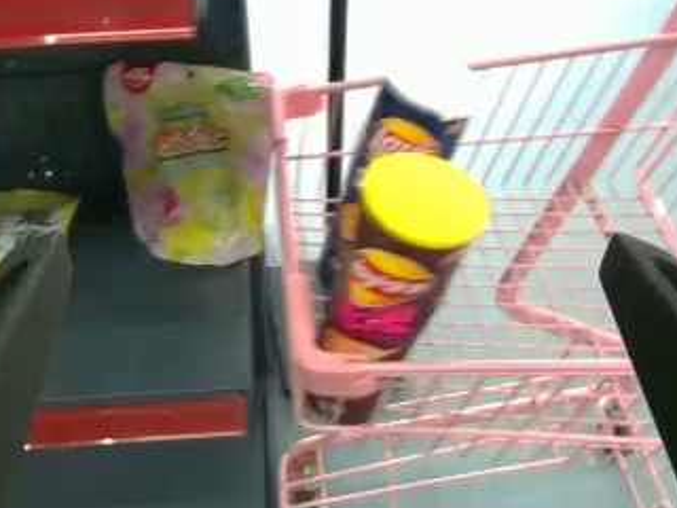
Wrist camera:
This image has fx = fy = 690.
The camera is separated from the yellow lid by 0.368 m.
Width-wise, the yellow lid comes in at 0.069 m.
